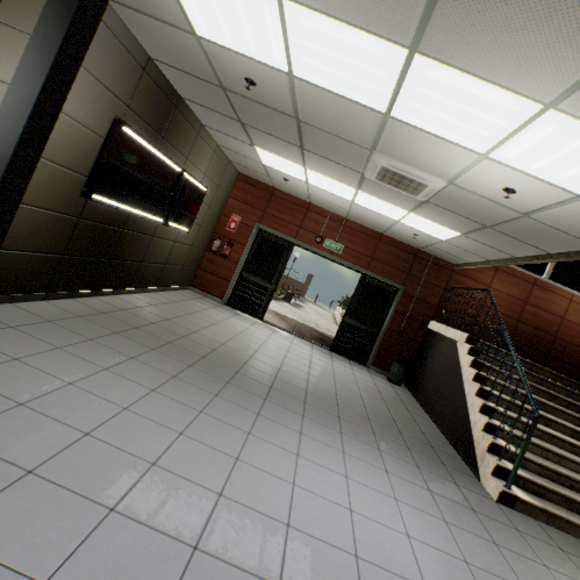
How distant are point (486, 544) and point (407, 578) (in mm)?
1342

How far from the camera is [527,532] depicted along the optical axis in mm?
3937

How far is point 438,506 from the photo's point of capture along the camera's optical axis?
372cm

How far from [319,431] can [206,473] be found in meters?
1.82

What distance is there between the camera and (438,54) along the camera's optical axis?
2.33 m

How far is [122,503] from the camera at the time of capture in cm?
223

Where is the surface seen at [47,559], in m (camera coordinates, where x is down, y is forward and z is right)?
(1.18, 1.77, -1.06)

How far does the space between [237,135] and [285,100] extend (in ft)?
7.93

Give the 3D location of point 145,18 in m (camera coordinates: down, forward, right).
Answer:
(-2.70, 3.66, -1.42)

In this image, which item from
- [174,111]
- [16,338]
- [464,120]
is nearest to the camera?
[464,120]

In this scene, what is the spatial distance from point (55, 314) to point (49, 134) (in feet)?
6.59

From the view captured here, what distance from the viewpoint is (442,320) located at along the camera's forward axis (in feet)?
30.4

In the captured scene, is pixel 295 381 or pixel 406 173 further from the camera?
pixel 295 381

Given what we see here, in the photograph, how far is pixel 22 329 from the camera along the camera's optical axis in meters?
3.83

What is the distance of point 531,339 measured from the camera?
9075mm

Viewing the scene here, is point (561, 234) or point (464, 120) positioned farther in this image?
point (561, 234)

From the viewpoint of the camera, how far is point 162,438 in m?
2.99

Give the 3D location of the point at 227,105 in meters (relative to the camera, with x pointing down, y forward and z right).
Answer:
(-2.56, 5.07, -0.85)

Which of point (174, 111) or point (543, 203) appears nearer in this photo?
point (543, 203)

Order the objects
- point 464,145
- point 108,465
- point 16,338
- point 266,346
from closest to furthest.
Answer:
point 108,465 → point 464,145 → point 16,338 → point 266,346

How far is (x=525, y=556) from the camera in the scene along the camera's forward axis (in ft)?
11.3

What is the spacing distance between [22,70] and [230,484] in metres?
4.01

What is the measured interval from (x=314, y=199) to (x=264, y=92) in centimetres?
474
